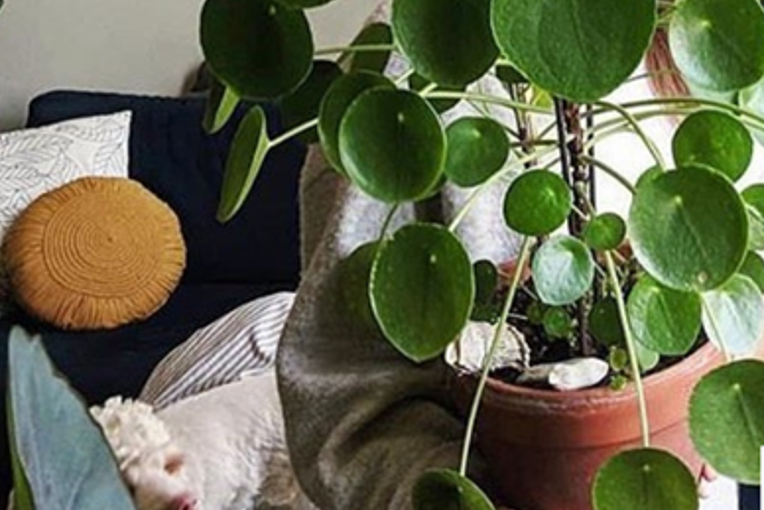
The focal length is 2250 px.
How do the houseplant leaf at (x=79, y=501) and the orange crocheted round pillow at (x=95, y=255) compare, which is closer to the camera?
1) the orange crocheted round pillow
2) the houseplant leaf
2) the houseplant leaf
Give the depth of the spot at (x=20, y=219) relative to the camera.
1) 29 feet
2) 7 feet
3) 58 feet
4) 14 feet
4) 14 feet
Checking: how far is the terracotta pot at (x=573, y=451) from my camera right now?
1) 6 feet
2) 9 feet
1) 6 feet
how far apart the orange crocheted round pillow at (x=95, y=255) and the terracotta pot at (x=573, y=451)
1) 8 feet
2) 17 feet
1) 8 feet
